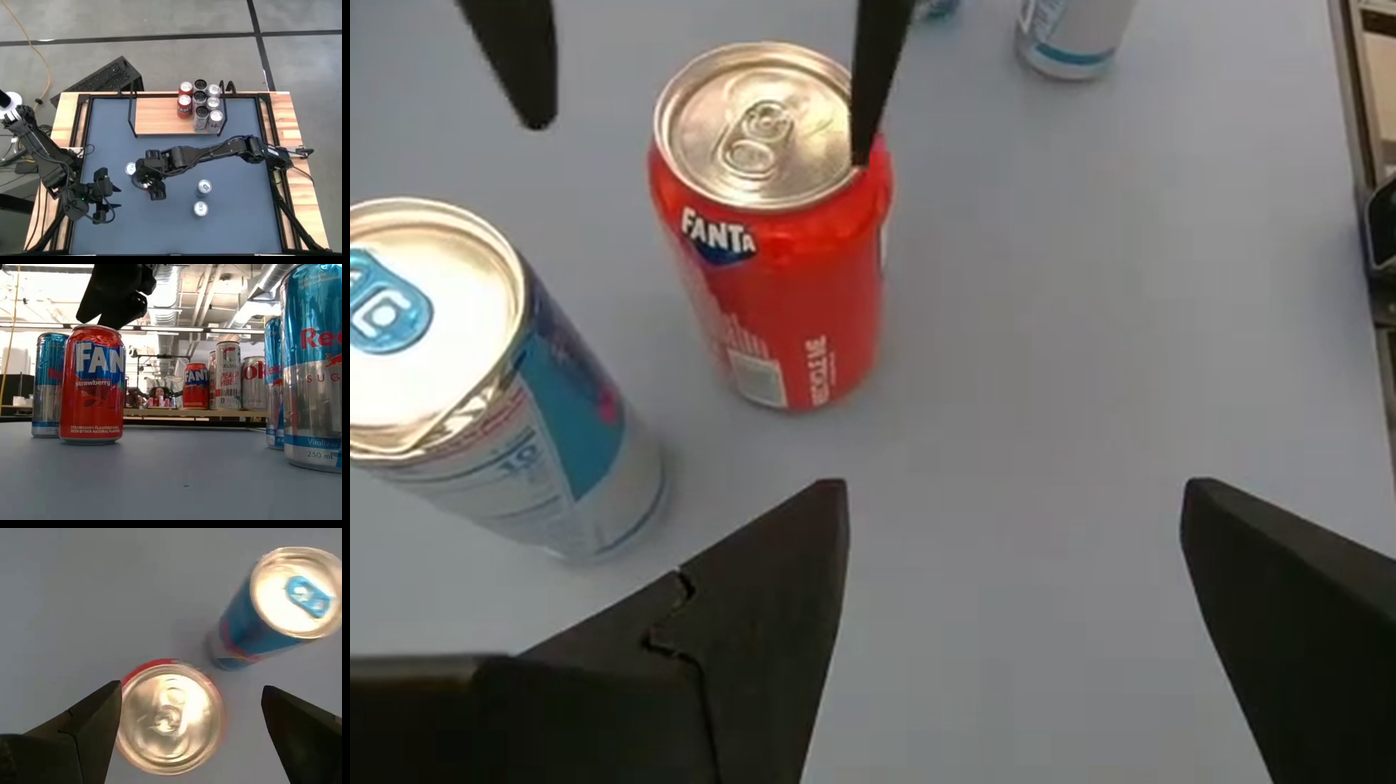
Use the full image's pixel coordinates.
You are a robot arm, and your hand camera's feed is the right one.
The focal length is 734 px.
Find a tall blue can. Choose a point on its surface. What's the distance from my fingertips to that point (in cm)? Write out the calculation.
Where the fingertips would meet: at (1016, 512), depth: about 11.0 cm
Tall blue can: at (414, 389), depth: about 12.8 cm
Forward = object depth - fingertip depth = 12.8 - 11.0 = 1.8 cm
Right of the fingertips: about -10.4 cm
Down from the fingertips: about -1.8 cm
Distance = sqrt(forward^2 + right^2 + down^2) = sqrt(1.8^2 + (-10.4)^2 + (-1.8)^2) = 10.7 cm
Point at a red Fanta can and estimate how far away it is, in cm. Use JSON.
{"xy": [773, 265], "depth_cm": 17.7}
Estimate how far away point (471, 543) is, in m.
0.24
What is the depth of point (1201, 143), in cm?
36.5
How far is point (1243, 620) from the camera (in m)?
0.09
